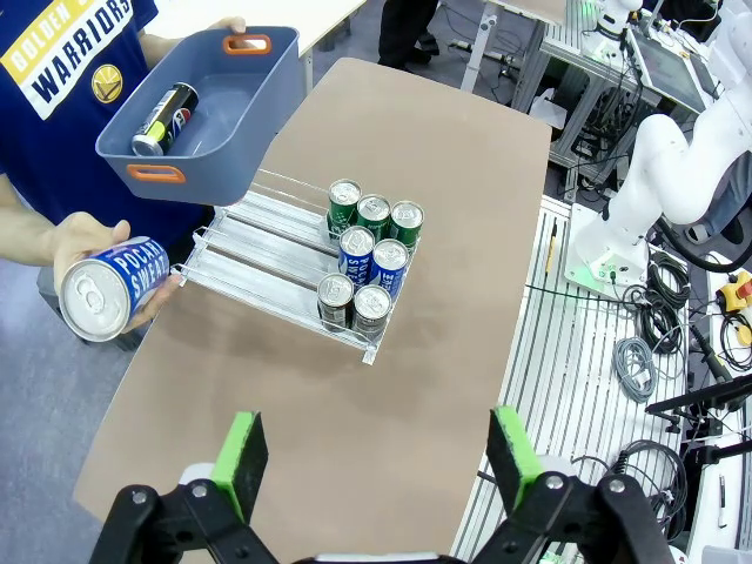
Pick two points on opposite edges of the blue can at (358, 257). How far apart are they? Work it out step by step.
Real size ≈ 4.4 cm
Opposite edges: (340, 254), (370, 259)
Size in pixels = √((370 − 340)² + (259 − 254)²) = 30 px
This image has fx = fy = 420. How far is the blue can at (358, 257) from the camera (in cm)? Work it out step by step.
Distance from the camera = focal length × real size / size in pixels = 420 × 4.4 / 30 = 61.6 cm
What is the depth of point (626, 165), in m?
2.056
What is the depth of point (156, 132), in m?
0.470
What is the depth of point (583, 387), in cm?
83.4
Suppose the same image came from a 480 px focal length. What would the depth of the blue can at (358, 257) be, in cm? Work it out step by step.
Distance from the camera = focal length × real size / size in pixels = 480 × 4.4 / 30 = 70.4 cm
